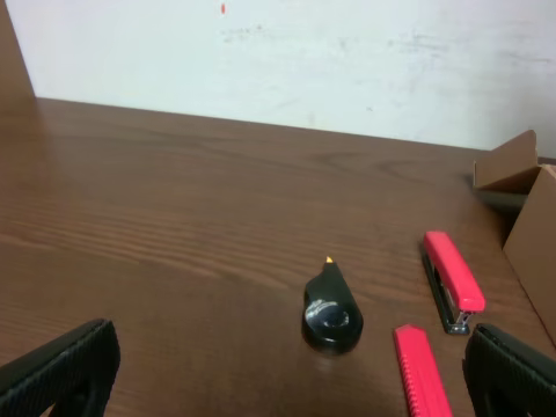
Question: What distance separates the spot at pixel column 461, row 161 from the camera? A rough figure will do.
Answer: Depth: 54 cm.

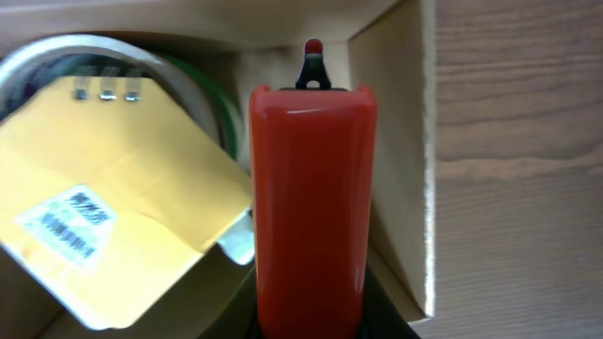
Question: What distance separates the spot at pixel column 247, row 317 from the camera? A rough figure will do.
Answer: Depth: 6 cm.

